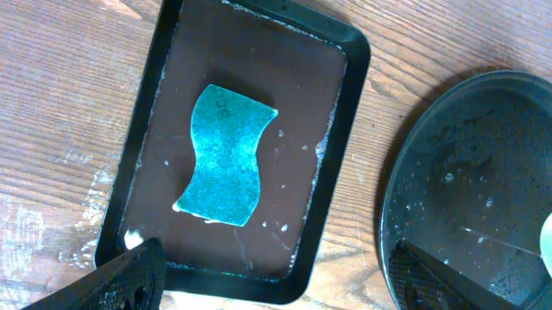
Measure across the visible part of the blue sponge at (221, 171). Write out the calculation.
Actual size ~ 11.8 cm
Edges: (211, 221), (239, 93)
Apparent size = sqrt((239 - 211)**2 + (221 - 93)**2) = 131 px
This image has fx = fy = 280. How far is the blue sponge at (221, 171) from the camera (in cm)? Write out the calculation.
Depth = focal length * actual size / apparent size = 280 * 11.8 / 131 = 25.2 cm
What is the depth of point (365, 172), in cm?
32.1
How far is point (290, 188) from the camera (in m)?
0.294
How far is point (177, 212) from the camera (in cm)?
26.7
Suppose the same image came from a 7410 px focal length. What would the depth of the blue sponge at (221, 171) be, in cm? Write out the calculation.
Depth = focal length * actual size / apparent size = 7410 * 11.8 / 131 = 667.5 cm
